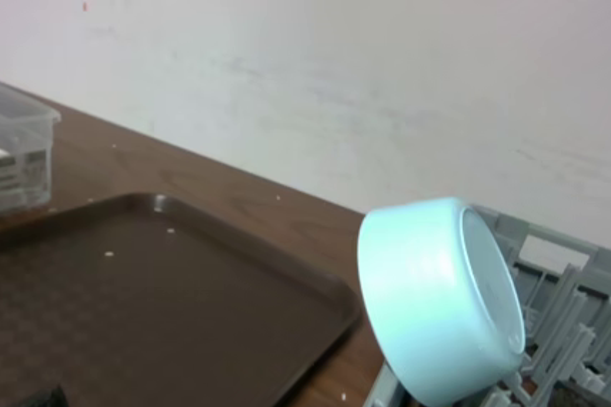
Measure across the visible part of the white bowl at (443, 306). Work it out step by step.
Actual size: about 10.0 cm
Edges: (405, 206), (476, 390)
Size in pixels = sqrt((476 - 405)^2 + (390 - 206)^2) = 197 px
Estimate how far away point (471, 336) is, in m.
0.210
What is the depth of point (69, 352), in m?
0.323
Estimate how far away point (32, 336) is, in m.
0.329
